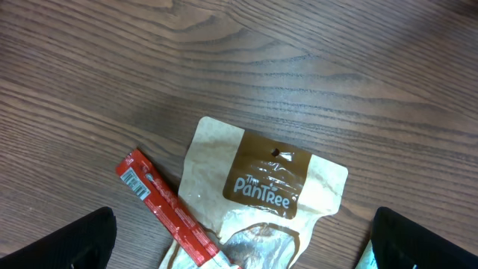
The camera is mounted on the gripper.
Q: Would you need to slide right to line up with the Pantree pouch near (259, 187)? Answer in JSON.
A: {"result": true}
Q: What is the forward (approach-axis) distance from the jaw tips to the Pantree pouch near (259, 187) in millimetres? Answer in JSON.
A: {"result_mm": 106}
